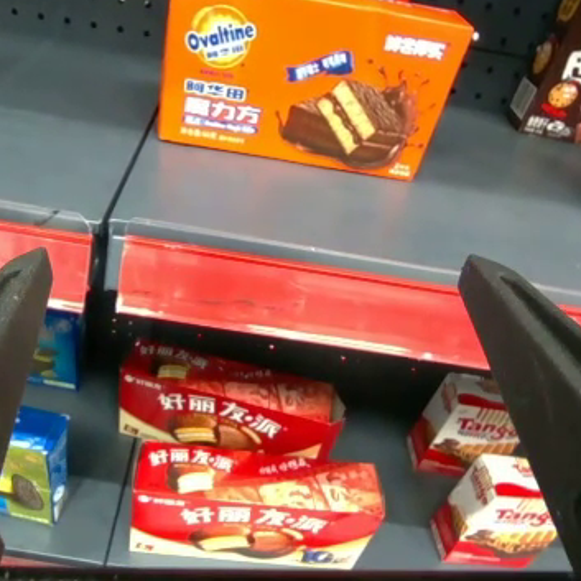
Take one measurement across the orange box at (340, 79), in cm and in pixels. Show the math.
Real size ≈ 17.6 cm
Edge pixels: (165, 52), (446, 96)
Size in the image = √((446 − 165)² + (96 − 52)²) = 284 px
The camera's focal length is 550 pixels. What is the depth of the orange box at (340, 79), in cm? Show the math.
Distance from the camera = focal length × real size / size in the image = 550 × 17.6 / 284 = 34.1 cm
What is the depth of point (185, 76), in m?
0.338
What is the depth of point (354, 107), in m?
0.347
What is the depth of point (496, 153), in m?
0.446
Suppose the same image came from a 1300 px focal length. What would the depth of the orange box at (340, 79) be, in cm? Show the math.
Distance from the camera = focal length × real size / size in the image = 1300 × 17.6 / 284 = 80.6 cm
